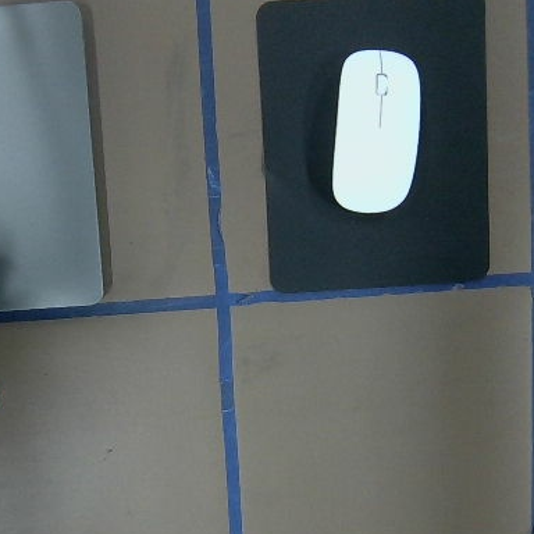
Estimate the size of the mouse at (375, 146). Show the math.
Physical size: about 11.1 cm
Edge pixels: (370, 214), (384, 50)
Apparent size = sqrt((384 - 370)^2 + (214 - 50)^2) = 165 px
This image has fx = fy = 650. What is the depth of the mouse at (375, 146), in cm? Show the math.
Distance from the camera = focal length * physical size / apparent size = 650 * 11.1 / 165 = 43.7 cm
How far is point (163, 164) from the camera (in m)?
0.466
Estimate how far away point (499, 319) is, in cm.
48.2
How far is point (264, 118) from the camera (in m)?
0.463
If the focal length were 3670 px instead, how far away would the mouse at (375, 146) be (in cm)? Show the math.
Distance from the camera = focal length * physical size / apparent size = 3670 * 11.1 / 165 = 246.9 cm
